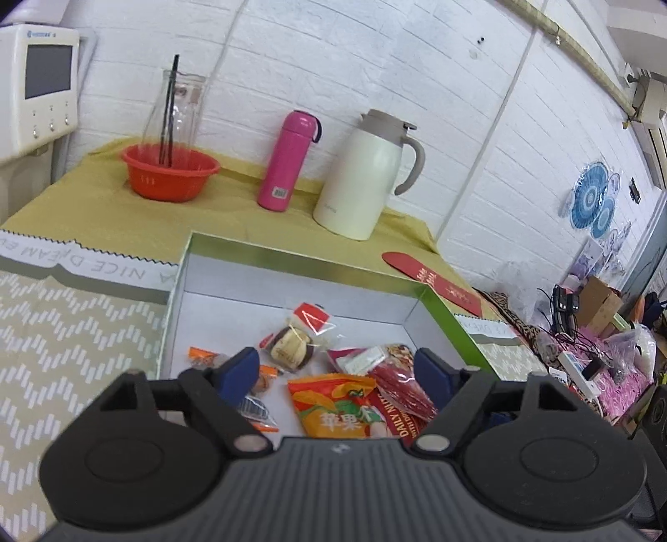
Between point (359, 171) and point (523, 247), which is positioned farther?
point (523, 247)

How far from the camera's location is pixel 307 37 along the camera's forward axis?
0.478 metres

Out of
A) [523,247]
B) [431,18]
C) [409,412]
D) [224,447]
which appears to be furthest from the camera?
[523,247]

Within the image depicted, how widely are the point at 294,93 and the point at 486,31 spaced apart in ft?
1.708

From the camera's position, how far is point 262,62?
1.591ft

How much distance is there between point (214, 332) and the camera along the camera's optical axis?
0.857 feet

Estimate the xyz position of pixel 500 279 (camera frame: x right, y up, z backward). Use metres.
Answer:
(0.570, -0.010, -1.033)

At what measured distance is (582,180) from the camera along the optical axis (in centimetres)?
90.1

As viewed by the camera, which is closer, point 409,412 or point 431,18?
point 409,412

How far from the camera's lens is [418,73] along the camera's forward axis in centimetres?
57.5

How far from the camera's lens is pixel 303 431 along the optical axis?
0.210 metres

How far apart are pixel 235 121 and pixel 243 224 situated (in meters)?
0.238

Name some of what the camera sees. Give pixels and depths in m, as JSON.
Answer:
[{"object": "wrapped pastry", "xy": [289, 343], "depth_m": 0.250}, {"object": "green-rimmed box", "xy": [438, 309], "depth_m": 0.353}, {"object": "orange snack bag", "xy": [333, 406], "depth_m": 0.222}]

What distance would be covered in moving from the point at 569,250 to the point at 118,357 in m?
1.493

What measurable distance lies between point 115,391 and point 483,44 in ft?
2.918

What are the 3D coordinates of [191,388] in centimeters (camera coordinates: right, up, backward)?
(-4.5, -3.3, -8.0)

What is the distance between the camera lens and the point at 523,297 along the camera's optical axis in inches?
35.34

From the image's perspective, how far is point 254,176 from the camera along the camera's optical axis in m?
0.599
